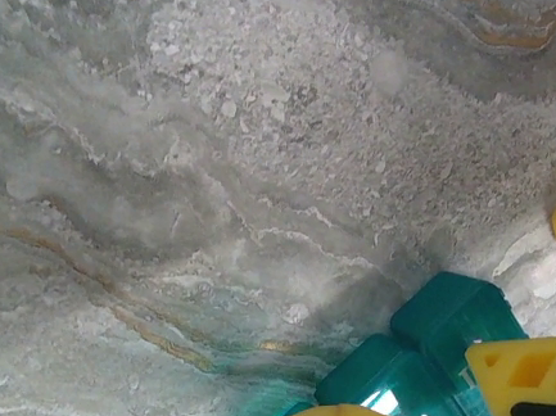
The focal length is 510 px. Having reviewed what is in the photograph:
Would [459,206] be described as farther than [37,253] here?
Yes

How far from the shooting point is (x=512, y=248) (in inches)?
6.36

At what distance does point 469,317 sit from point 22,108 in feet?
0.394

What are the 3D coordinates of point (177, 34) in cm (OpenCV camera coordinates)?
(-2.4, -4.2, 12.8)

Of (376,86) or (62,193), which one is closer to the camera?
(62,193)

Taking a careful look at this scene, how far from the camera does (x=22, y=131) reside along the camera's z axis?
0.119m

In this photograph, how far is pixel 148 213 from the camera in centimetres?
12.8

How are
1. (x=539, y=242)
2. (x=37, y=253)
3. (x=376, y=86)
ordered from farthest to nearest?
(x=539, y=242) > (x=376, y=86) > (x=37, y=253)

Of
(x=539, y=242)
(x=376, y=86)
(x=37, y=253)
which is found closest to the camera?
(x=37, y=253)

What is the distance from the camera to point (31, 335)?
0.400 ft

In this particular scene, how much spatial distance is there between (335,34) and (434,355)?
90 mm

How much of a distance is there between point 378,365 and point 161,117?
83mm

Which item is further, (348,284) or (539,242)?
(539,242)

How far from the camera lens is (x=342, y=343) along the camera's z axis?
0.145m

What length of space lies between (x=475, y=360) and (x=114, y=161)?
0.329 feet

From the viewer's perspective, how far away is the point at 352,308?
145 millimetres

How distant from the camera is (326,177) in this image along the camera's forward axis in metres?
0.141

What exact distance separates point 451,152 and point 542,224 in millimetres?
45

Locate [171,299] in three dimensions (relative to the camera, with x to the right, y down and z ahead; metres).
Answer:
(-0.027, 0.024, 0.131)

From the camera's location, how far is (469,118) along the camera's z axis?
153 millimetres

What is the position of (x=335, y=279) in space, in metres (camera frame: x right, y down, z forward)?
(0.017, 0.021, 0.143)

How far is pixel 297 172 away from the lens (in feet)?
0.454

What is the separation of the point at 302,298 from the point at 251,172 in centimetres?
3.8
